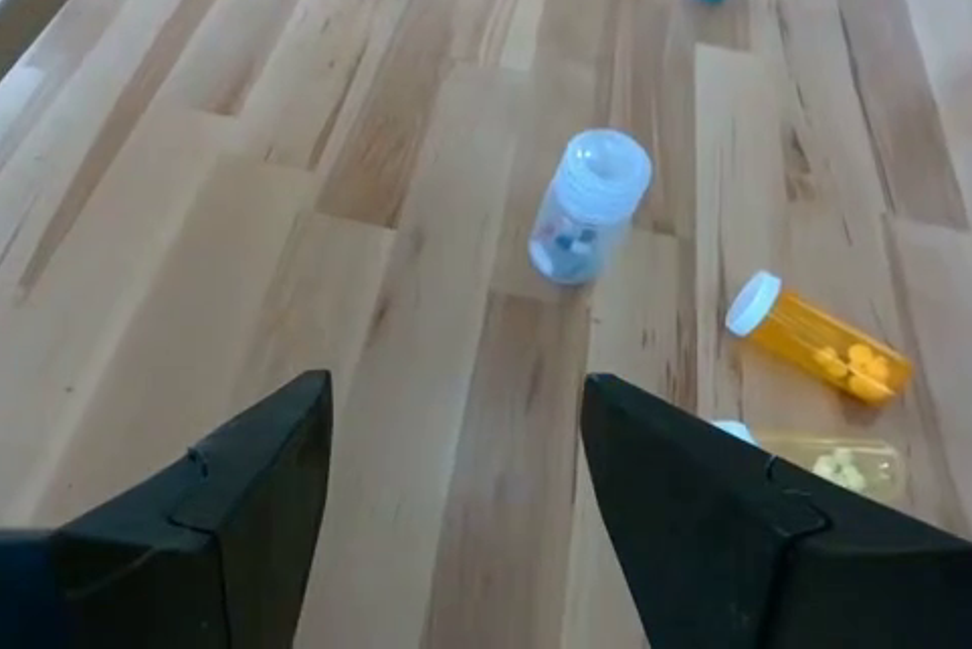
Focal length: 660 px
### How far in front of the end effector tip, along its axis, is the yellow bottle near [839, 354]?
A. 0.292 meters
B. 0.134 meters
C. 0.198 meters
B

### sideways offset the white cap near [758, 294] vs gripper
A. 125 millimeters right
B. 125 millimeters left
A

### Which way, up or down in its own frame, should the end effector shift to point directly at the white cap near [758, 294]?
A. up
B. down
B

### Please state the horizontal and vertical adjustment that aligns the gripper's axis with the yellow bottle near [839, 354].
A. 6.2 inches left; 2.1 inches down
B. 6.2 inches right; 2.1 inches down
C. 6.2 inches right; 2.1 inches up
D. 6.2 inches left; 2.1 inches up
B

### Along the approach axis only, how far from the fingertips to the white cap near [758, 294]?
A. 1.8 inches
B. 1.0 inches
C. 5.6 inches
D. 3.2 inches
C

